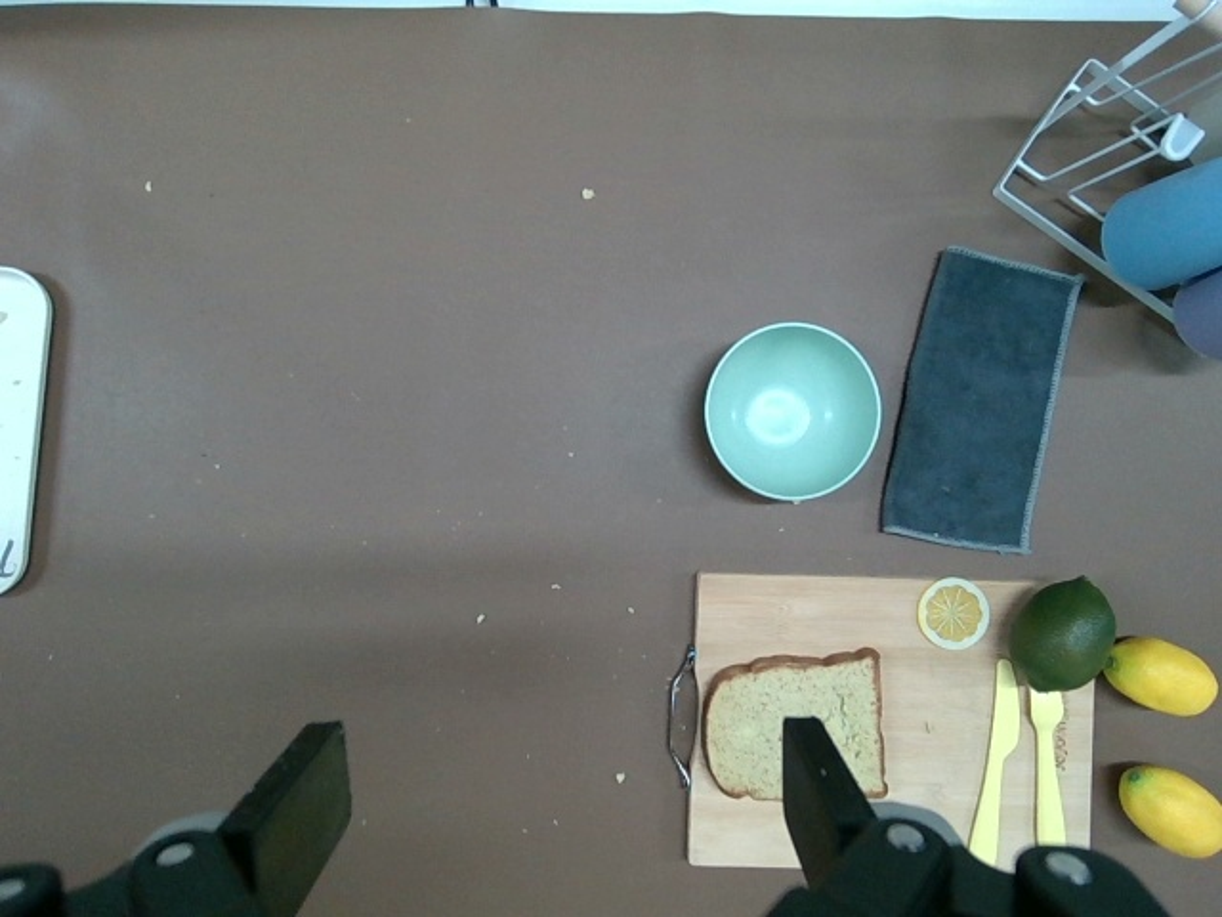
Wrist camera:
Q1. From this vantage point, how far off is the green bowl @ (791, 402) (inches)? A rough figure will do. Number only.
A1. 23

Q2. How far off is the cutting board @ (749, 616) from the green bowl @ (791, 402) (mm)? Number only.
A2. 175

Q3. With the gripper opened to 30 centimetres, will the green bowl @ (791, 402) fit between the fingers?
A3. yes

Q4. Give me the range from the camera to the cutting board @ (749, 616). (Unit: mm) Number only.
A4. 594

